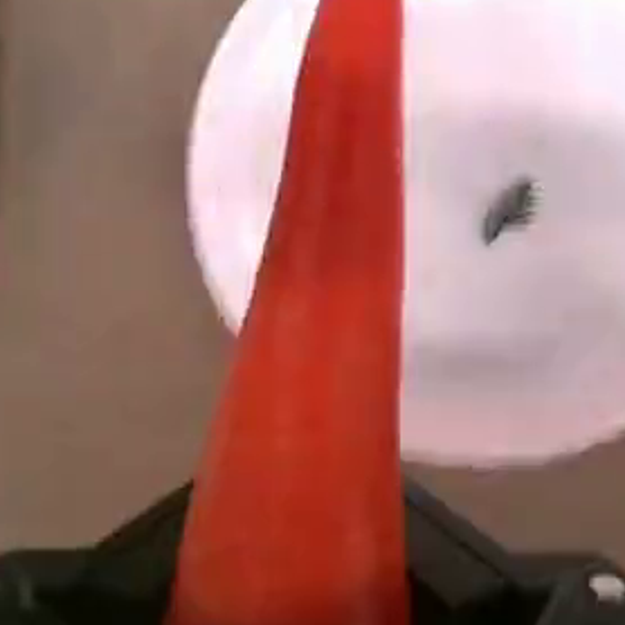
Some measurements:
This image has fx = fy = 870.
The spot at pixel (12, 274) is 0 mm above the tabletop.
